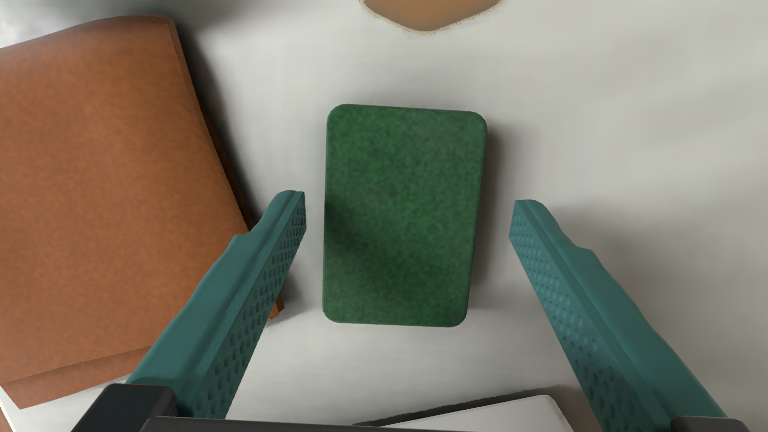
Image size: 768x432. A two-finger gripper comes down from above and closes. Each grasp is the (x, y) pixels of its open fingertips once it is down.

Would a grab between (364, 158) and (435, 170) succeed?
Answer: No

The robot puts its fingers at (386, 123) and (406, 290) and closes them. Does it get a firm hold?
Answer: No

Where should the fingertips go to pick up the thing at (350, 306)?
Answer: [[305, 205], [488, 214]]

